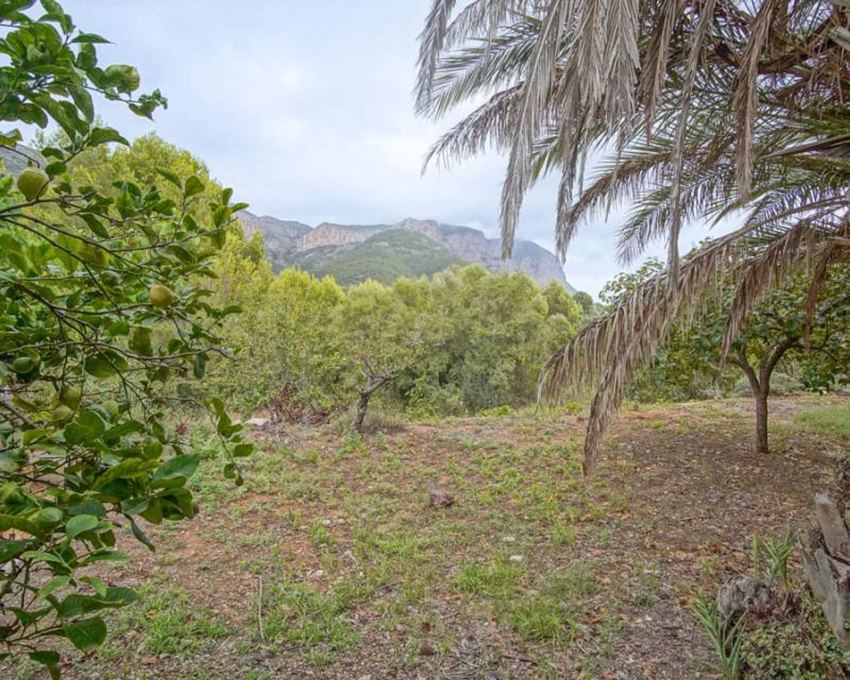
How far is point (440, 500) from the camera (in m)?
4.020
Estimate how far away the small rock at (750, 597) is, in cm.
212.7
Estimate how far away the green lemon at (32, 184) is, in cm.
73.1
